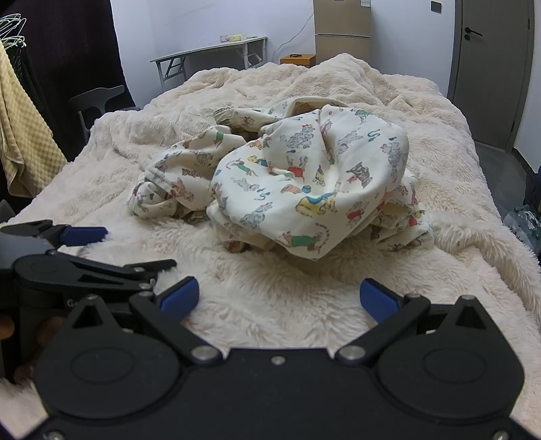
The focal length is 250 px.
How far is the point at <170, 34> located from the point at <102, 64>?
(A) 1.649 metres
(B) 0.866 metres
B
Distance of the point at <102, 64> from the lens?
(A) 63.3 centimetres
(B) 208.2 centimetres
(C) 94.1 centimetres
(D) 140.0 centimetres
D
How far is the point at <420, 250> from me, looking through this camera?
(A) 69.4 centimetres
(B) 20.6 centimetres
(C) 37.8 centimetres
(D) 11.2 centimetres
B
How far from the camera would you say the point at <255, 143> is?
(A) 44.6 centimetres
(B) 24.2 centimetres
B
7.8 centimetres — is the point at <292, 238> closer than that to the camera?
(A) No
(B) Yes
A
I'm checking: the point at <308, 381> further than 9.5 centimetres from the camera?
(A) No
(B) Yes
A
